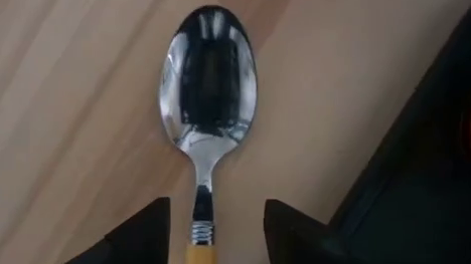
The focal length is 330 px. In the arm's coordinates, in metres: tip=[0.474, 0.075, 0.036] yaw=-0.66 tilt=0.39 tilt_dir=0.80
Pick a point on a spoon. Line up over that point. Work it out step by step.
Spoon: pixel (206, 96)
Where the gripper would land: (214, 208)
Gap right in the picture ≈ -0.004 m
Gap up in the picture ≈ 0.045 m
Picture right, in the arm's axes = (cos(yaw), sin(yaw)) = (cos(-0.66), sin(-0.66)) = (0.790, -0.613)
Picture up, in the arm's axes = (-sin(yaw), cos(yaw)) = (0.613, 0.790)
Move = gap right × picture right + gap up × picture up = -0.004 × (0.790, -0.613) + 0.045 × (0.613, 0.790) = (0.024, 0.038) m
Goal = tip + move = (0.474, 0.075) + (0.024, 0.038) = (0.498, 0.113) m
Distance to move = √(0.024² + 0.038²) = 0.045 m
Lined up already (within 0.02 m)? 0.045 ≥ 0.02, so no
